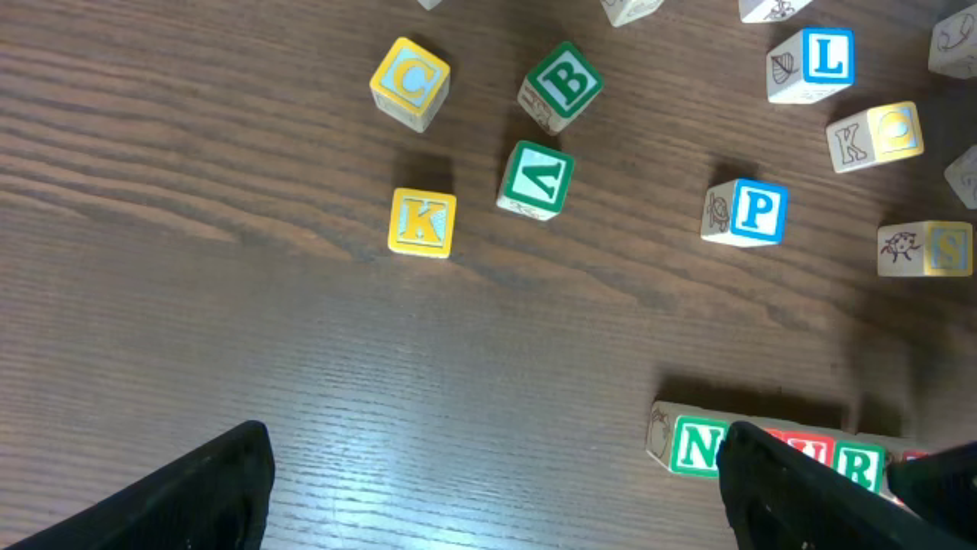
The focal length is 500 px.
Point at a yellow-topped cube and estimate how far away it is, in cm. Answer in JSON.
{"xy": [422, 213], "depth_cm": 23.9}
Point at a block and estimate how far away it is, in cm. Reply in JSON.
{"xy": [412, 78], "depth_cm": 24.0}
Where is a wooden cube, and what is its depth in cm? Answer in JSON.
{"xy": [812, 61], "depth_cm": 26.3}
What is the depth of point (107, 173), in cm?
25.2
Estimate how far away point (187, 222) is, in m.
0.256
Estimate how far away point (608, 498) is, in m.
0.279
